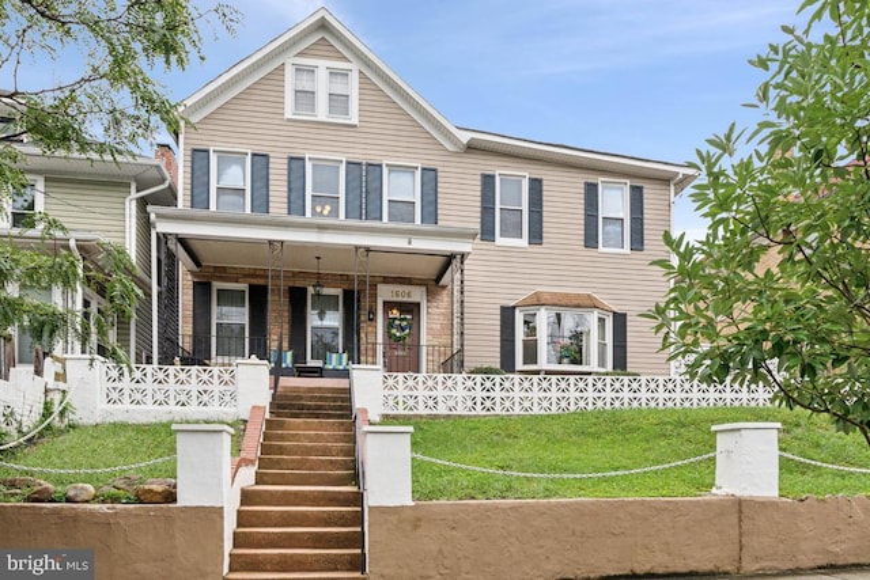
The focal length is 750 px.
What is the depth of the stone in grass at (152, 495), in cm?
706.2
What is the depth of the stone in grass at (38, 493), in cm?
718.4
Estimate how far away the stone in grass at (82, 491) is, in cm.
712.5
